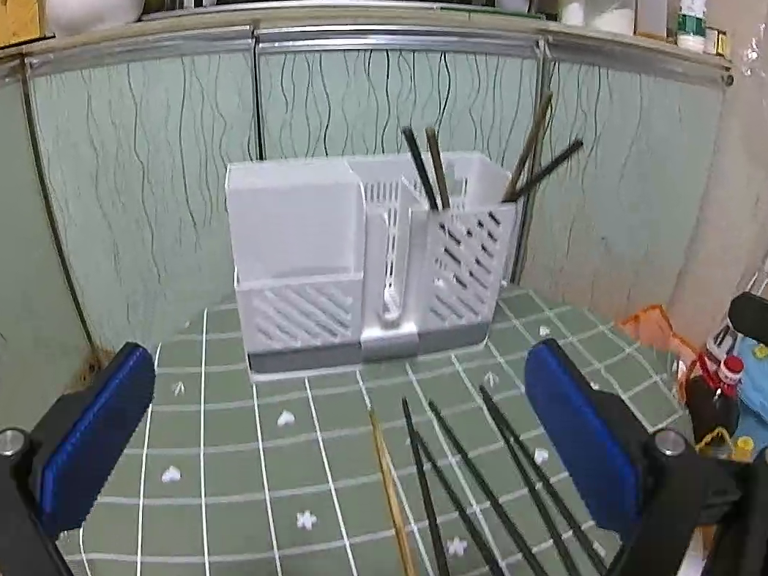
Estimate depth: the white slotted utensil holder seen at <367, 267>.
368 millimeters.
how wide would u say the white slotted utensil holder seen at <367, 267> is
247 millimeters.
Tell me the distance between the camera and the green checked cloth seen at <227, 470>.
304 millimeters.
